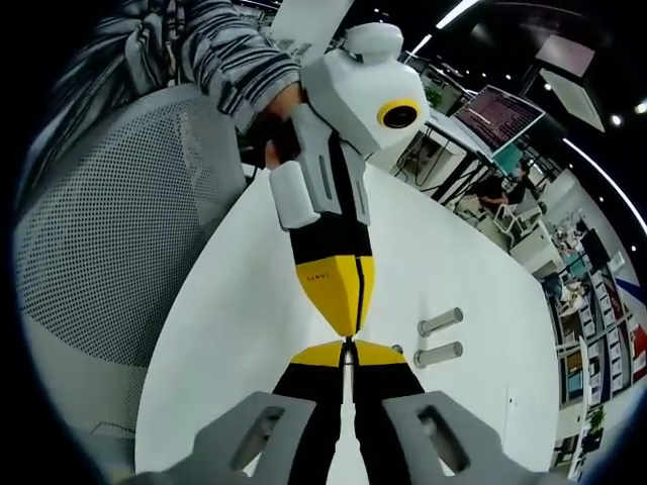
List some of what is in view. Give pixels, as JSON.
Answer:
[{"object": "mesh chair", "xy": [111, 253]}]

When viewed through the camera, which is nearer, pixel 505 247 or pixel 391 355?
pixel 391 355

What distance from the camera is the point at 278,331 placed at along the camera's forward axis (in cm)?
19.7

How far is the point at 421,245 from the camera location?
371 millimetres

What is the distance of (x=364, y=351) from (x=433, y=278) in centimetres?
28.0

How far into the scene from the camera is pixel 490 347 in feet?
0.99

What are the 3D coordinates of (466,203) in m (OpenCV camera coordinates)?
(1.445, -0.485, 2.040)

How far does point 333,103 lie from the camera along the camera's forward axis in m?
0.10

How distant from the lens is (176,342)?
5.72 inches

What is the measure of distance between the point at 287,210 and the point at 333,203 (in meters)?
0.02

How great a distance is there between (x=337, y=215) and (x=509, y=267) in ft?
2.29

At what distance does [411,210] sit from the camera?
424mm

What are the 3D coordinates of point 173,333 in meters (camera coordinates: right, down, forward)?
(-0.156, 0.083, 0.148)

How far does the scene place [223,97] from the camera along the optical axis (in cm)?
11.7

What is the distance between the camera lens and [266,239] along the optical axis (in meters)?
0.25

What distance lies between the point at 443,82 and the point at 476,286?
5523mm

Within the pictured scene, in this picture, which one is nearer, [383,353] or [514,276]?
[383,353]

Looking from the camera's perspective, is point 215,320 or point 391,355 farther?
point 215,320
